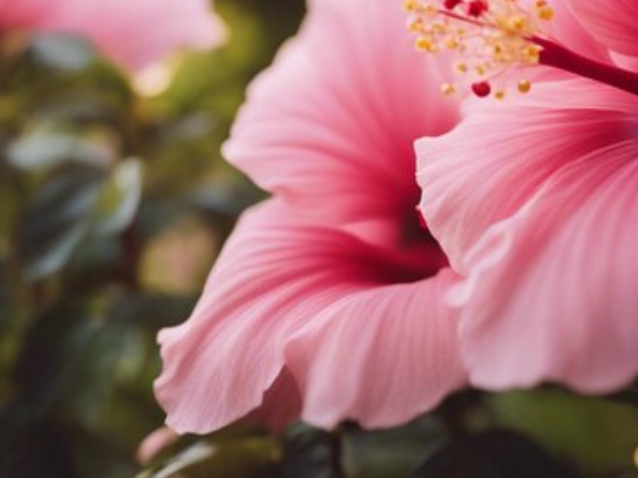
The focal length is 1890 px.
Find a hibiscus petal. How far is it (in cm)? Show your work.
Location: (305, 317)
Edges: (162, 338), (449, 321)
Span in the image = sqrt((449 - 162)^2 + (338 - 321)^2) = 288 px
True span ≈ 4.7 cm
Depth = focal length * true span / span in the image = 1890 * 4.7 / 288 = 30.8 cm
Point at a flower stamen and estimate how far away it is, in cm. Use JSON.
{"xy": [528, 44], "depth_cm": 32.0}
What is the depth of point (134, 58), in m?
0.461
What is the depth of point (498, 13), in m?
0.330
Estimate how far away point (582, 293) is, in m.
0.277
